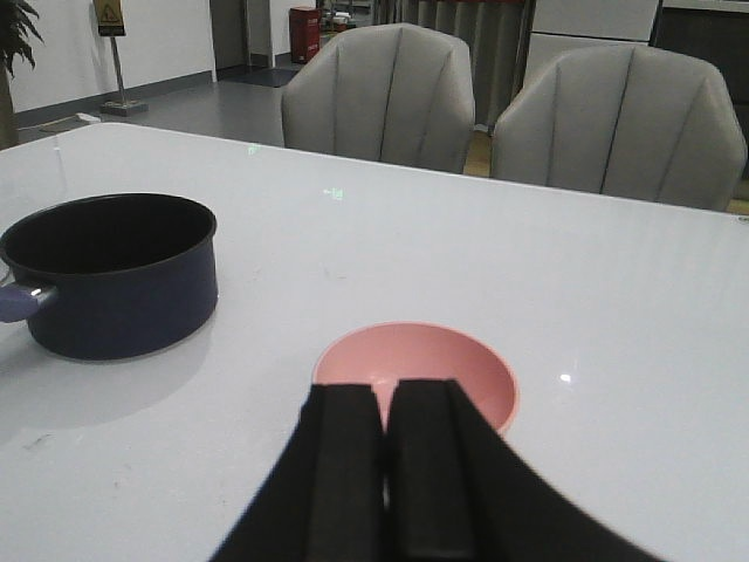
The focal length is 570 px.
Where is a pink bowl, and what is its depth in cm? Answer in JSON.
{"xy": [380, 354], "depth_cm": 43.1}
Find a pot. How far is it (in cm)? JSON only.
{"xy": [118, 275], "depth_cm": 43.1}
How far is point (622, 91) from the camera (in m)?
1.237
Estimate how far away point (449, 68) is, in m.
1.333
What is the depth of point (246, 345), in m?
0.498
